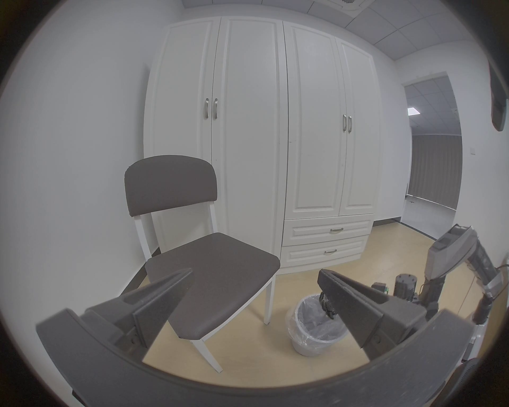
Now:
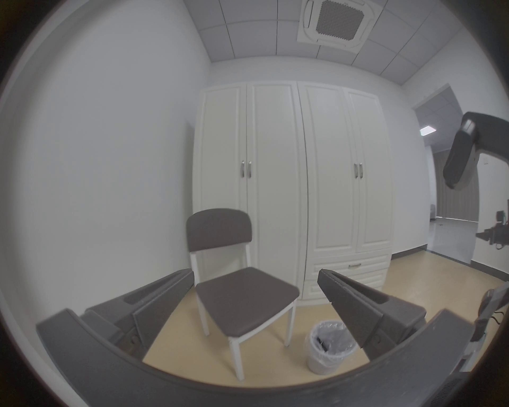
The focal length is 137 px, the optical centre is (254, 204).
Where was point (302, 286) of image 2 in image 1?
[279, 253]
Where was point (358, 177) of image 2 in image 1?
[346, 131]
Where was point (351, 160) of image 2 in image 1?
[340, 111]
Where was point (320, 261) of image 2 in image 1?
[300, 224]
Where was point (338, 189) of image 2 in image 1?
[323, 140]
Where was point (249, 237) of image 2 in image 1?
[214, 194]
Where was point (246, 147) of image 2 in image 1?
[212, 82]
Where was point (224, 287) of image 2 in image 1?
[181, 261]
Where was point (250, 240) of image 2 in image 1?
[215, 198]
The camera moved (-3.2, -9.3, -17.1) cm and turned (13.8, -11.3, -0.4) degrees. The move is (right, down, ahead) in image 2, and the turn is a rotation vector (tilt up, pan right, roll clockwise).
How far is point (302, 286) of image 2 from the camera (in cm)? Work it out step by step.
Same point in image 1: (279, 253)
Lens distortion: too large to triangulate
Estimated depth ≈ 89.1 cm
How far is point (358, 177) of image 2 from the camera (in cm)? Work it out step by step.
Same point in image 1: (346, 131)
Lens distortion: too large to triangulate
Estimated depth ≈ 83.1 cm
